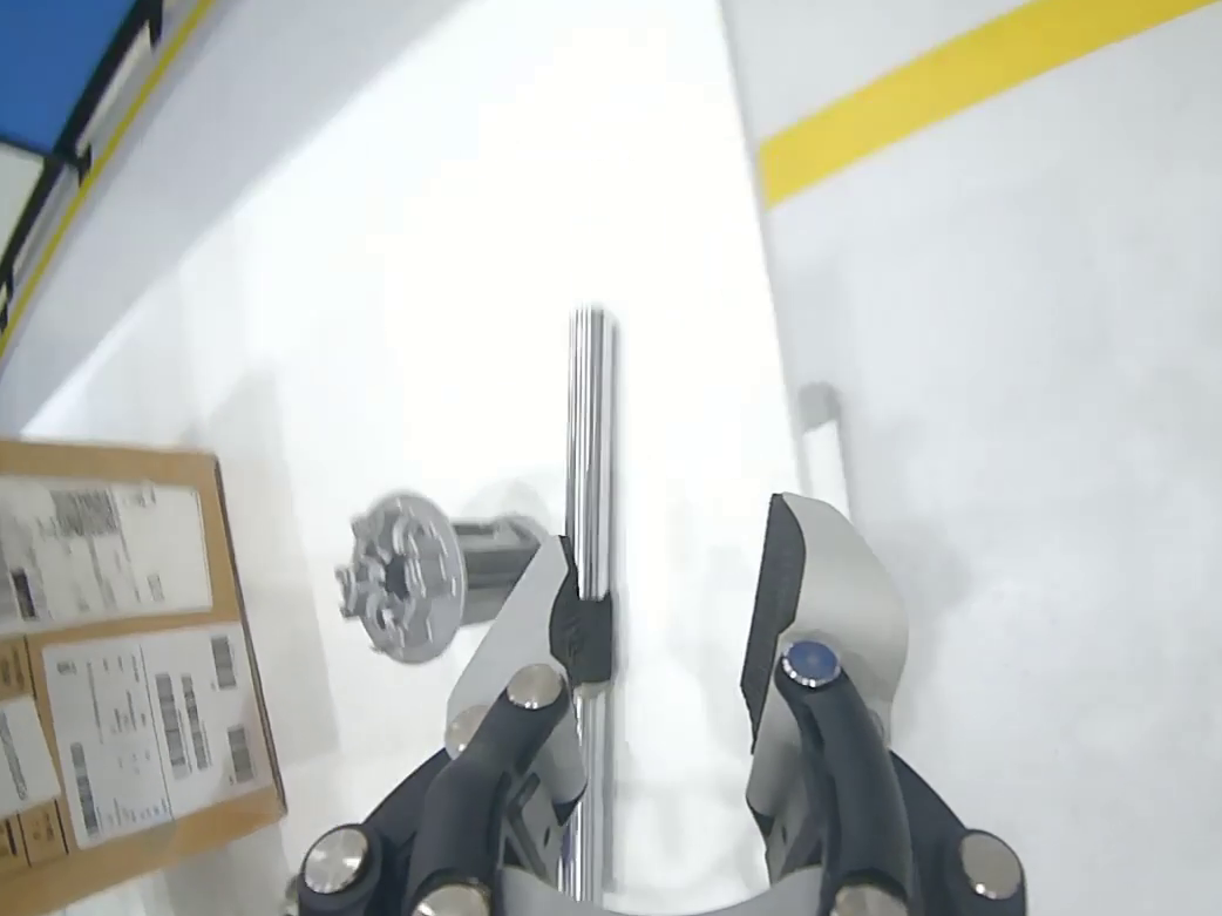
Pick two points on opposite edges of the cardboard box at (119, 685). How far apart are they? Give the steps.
Actual span ≈ 21.7 cm
Edges: (119, 448), (119, 881)
Apparent span = 881 − 448 = 433 px
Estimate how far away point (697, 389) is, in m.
0.194
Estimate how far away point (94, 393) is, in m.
0.459
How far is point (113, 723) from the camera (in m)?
0.261
